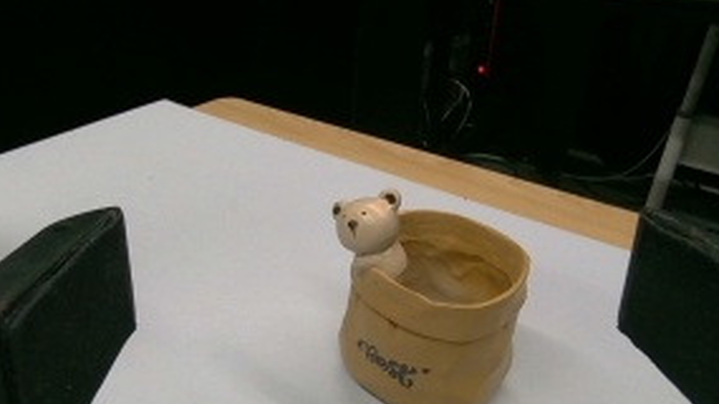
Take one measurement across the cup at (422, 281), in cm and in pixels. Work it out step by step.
Real span: about 9.7 cm
Edge pixels: (379, 399), (449, 212)
Apparent span = sqrt((449 - 379)^2 + (399 - 212)^2) = 200 px
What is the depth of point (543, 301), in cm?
33.2
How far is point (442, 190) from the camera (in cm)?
49.3
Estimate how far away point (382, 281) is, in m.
0.232
